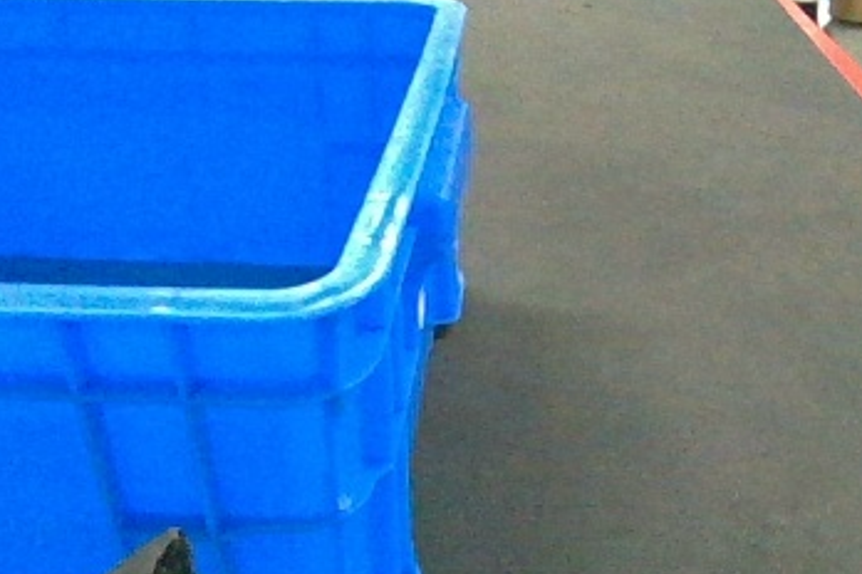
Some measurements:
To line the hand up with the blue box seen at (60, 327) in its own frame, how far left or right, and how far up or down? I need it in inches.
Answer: It's 5.0 in to the left and 2.0 in down in the gripper's frame.
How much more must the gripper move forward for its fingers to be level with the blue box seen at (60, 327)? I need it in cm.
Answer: 13.9 cm ahead.
